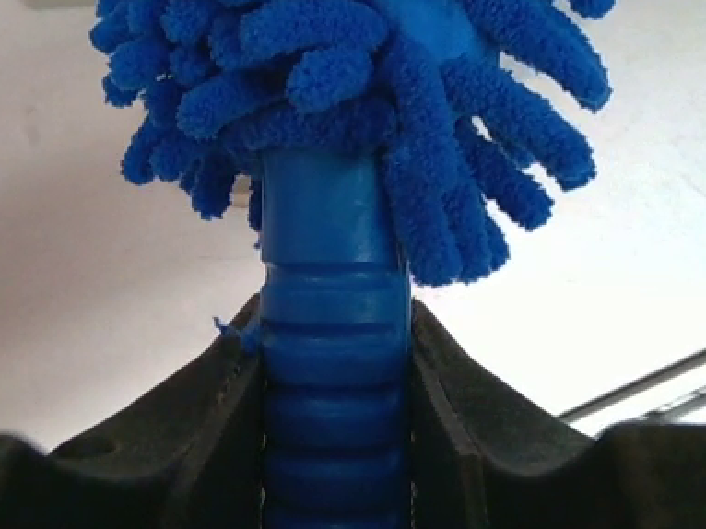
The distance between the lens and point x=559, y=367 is 34.2 centimeters.
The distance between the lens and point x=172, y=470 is 6.7 centimeters.
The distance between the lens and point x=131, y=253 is 33.0 centimeters.
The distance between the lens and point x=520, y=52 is 10.9 centimeters.
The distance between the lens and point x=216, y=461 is 7.8 centimeters.
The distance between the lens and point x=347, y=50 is 10.0 centimeters.
